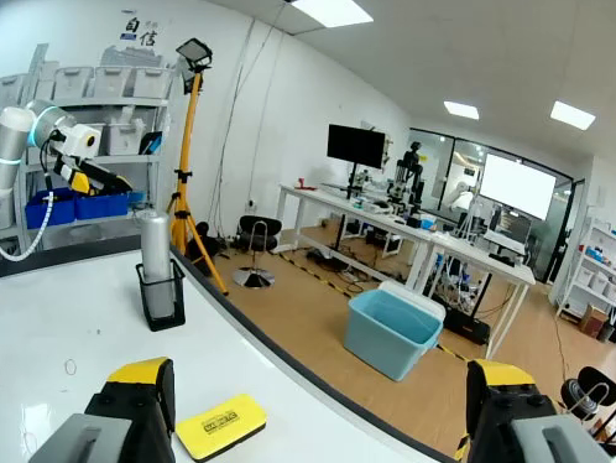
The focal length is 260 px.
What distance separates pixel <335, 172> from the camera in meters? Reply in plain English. The camera is 4.07 m from pixel <335, 172>.
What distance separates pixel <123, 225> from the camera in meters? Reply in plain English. The camera is 1.83 m from pixel <123, 225>.
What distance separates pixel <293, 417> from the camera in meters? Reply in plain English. The camera is 0.28 m from pixel <293, 417>.
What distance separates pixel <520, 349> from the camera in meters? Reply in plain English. The camera is 1.57 m from pixel <520, 349>.
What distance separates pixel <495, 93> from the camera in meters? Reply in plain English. The camera is 2.60 m from pixel <495, 93>.
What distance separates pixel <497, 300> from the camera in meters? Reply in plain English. The camera is 2.64 m from pixel <497, 300>.
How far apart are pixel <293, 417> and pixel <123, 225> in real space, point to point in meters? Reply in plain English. 2.23 m
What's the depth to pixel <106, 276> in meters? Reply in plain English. Close to 0.48 m.
